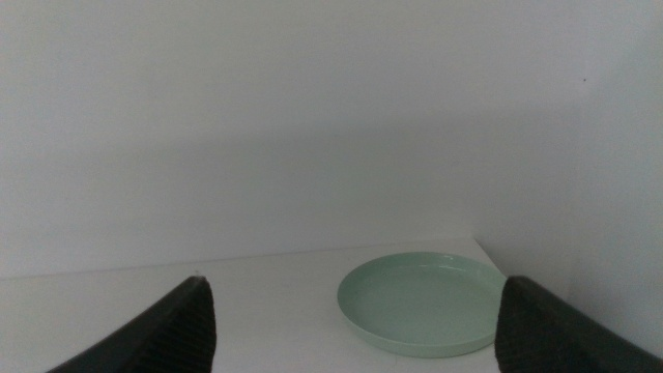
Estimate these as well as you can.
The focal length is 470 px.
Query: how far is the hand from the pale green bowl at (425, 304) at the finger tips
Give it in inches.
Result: 16.6
